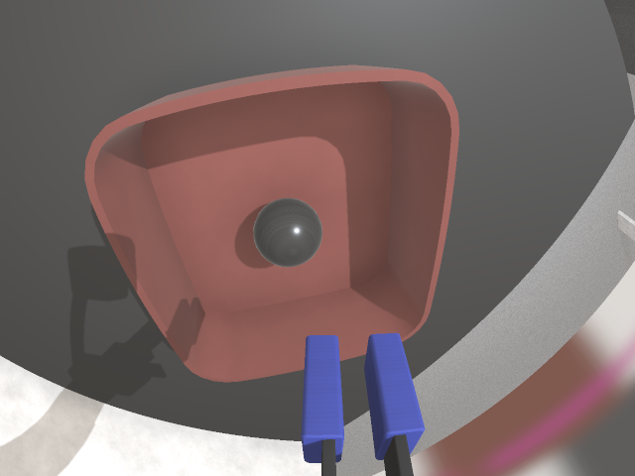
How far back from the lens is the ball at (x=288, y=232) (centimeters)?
22 centimeters.
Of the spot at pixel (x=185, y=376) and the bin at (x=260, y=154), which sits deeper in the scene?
The spot at pixel (x=185, y=376).
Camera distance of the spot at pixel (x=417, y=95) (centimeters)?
18 centimeters.
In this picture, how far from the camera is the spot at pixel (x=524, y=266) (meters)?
0.41 meters.
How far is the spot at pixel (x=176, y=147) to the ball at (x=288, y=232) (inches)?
4 inches.
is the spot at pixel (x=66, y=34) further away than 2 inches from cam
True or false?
True.
